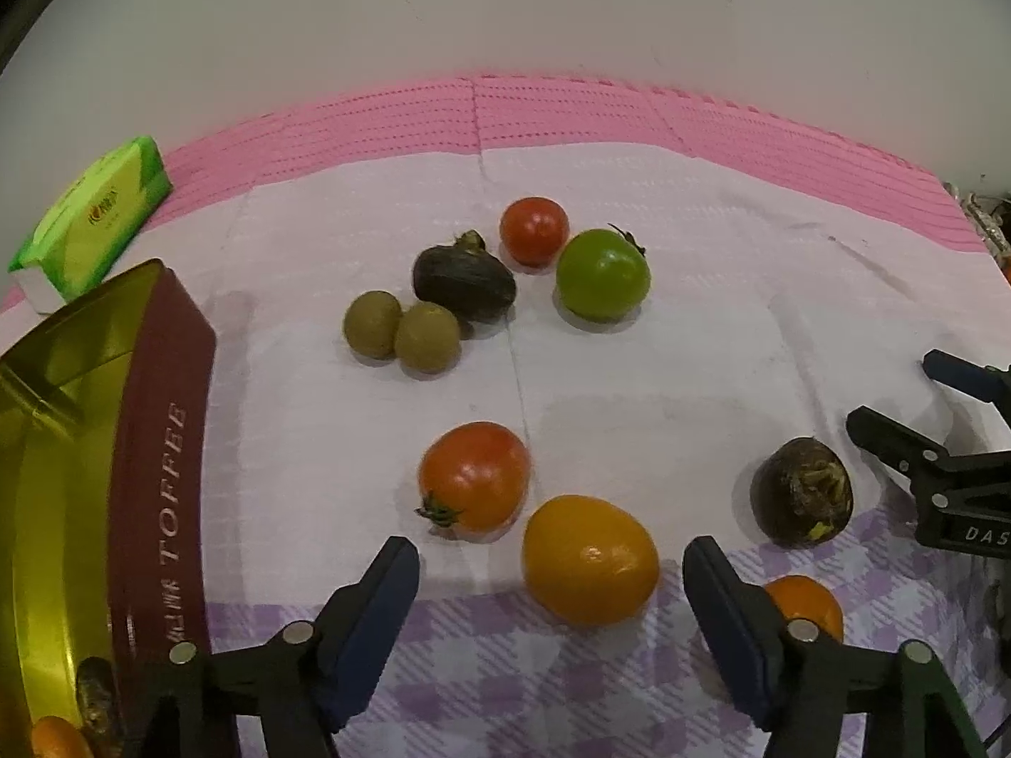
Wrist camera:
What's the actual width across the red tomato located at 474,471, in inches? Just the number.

1.2

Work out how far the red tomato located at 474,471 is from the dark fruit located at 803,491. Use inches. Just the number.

4.2

